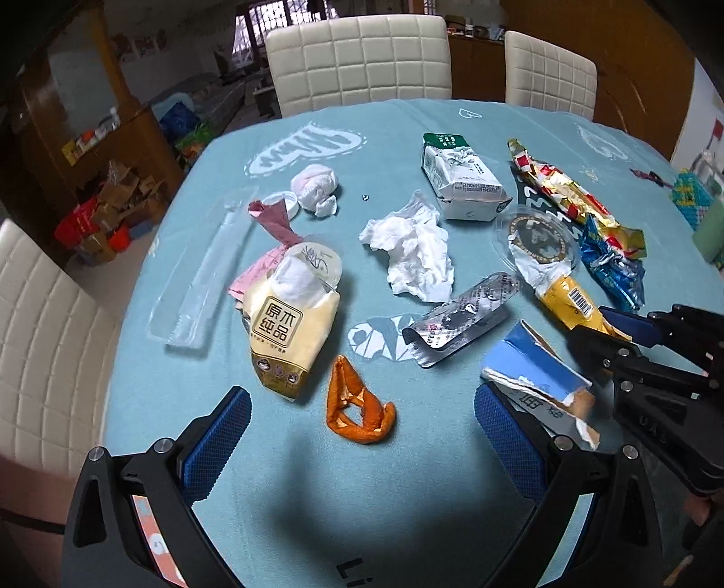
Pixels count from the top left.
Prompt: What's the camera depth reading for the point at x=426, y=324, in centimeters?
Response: 14.5

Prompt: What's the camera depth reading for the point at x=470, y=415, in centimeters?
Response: 14.3

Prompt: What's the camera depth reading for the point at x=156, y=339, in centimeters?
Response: 19.2

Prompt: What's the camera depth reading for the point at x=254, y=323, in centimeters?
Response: 14.3

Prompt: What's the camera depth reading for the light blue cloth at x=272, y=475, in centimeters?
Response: 13.4

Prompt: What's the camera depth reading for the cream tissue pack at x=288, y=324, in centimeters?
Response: 15.1

